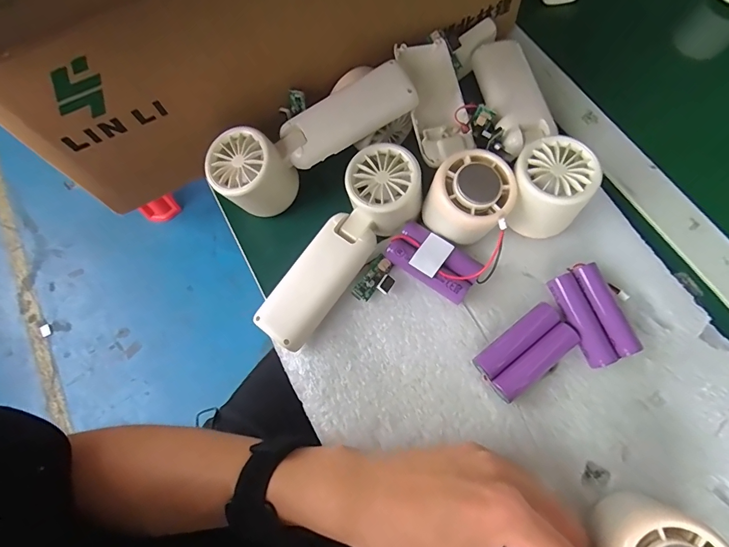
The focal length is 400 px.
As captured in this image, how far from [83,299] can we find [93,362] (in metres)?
0.201

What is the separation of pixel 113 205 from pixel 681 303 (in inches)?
17.64

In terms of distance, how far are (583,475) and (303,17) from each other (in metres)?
0.366

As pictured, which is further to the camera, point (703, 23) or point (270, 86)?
point (703, 23)

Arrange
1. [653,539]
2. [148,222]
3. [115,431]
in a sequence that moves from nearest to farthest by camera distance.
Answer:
[653,539] → [115,431] → [148,222]

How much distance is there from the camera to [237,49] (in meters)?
0.273

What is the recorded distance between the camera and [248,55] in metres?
0.282

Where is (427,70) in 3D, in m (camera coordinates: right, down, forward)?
(0.052, -0.166, 0.331)

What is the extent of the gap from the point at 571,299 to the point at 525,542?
0.514 feet

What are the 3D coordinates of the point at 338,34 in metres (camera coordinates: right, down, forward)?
(-0.021, -0.187, 0.316)

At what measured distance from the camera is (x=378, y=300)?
305 millimetres

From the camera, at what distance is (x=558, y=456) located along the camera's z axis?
0.867 ft

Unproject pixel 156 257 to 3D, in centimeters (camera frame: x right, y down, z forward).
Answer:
(-61.1, -4.6, 118.7)

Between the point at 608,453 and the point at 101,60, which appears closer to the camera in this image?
the point at 101,60

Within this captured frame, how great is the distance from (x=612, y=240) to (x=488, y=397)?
0.501 feet

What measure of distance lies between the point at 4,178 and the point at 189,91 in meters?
1.386

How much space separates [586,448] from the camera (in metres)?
0.266

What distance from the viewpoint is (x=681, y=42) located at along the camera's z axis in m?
0.449

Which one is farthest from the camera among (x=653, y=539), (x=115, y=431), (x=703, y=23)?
(x=703, y=23)

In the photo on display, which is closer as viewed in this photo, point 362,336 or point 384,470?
point 384,470

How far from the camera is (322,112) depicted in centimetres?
30.9

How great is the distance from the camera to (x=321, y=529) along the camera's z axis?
0.713 ft

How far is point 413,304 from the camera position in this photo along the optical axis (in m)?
0.303
